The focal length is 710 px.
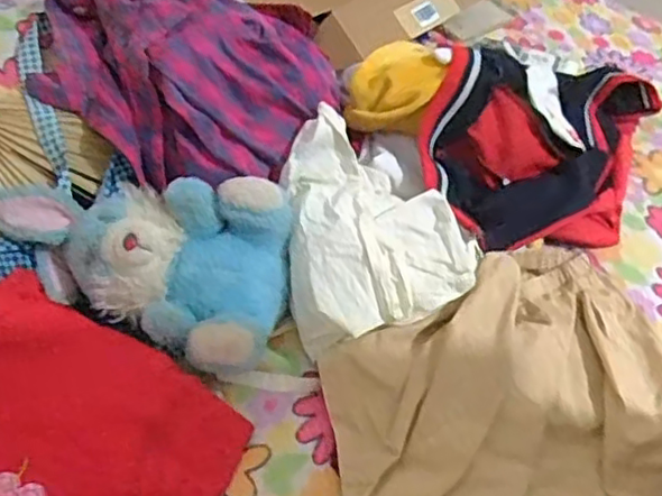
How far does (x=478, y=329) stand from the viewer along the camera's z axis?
2.358 feet

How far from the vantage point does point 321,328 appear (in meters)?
0.714

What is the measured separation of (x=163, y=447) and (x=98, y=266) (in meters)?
0.186

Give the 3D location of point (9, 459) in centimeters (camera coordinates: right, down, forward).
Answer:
(-27.6, 18.2, 58.0)

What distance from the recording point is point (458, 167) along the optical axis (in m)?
0.854

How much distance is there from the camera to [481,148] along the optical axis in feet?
2.818

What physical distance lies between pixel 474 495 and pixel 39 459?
38.8 cm

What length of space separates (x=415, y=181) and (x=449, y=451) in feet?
1.017

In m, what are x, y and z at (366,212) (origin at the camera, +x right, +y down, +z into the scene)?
(0.035, -0.036, 0.749)

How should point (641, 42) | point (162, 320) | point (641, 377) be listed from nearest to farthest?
point (162, 320)
point (641, 377)
point (641, 42)

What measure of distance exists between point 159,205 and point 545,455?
0.447m

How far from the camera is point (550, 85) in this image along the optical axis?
1.085 meters

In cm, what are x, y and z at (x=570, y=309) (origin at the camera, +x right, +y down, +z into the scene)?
(26.0, 6.8, 81.3)

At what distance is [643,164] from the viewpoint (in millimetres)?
1044

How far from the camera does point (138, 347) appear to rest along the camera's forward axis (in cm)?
67.8

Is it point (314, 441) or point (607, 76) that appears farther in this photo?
point (607, 76)

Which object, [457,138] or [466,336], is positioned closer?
[466,336]

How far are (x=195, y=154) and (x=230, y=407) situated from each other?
0.869ft

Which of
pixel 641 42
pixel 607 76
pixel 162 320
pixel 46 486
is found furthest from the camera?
pixel 641 42

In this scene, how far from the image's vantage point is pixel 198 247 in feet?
2.338

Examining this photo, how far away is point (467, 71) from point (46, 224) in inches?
19.44

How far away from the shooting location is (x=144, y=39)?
761 mm

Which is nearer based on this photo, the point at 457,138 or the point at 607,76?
the point at 457,138
